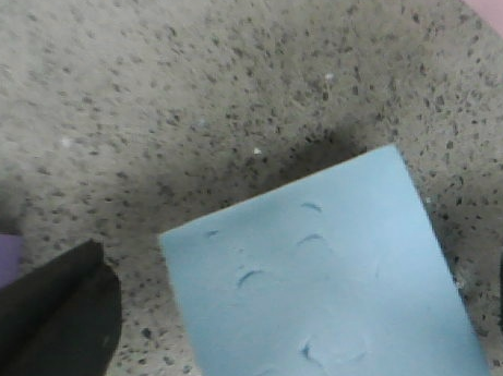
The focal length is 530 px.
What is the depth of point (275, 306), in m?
0.118
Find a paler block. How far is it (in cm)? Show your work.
Location: (323, 315)
Edges: (197, 362), (448, 265)
Span in pixels = sqrt((448 - 197)^2 + (362 - 265)^2) = 269 px
Actual span ≈ 5.9 cm
Distance from the camera = focal length * actual span / span in pixels = 530 * 5.9 / 269 = 11.6 cm
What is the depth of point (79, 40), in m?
0.185
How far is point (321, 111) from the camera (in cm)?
18.3
